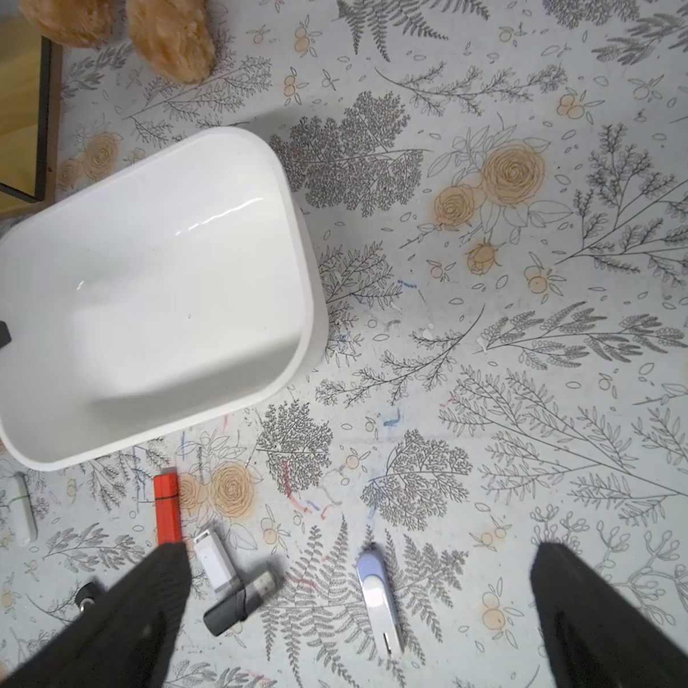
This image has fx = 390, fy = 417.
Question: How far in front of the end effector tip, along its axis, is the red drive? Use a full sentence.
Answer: To be level with the red drive, the gripper must still advance 14.5 cm.

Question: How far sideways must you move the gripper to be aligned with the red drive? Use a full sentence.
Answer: Seen from the wrist camera, the red drive is offset from the fingertips by 15.0 cm to the left.

